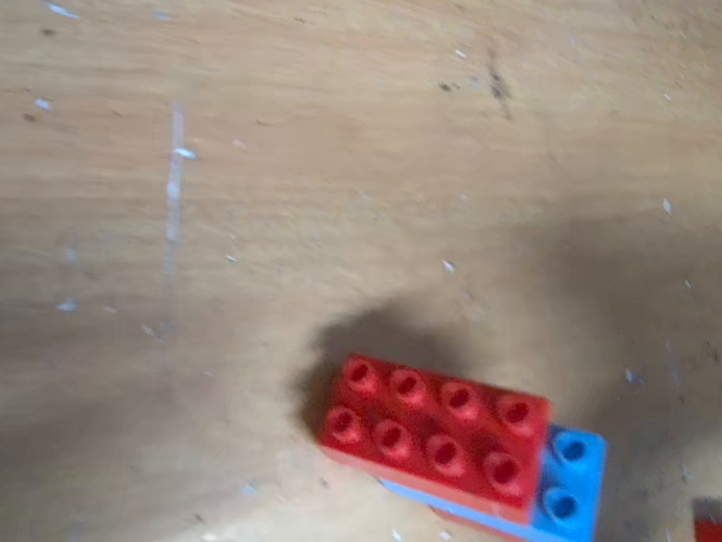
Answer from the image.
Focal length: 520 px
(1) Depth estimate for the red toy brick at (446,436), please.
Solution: Around 15.4 centimetres
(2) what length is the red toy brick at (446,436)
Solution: Around 6.3 centimetres
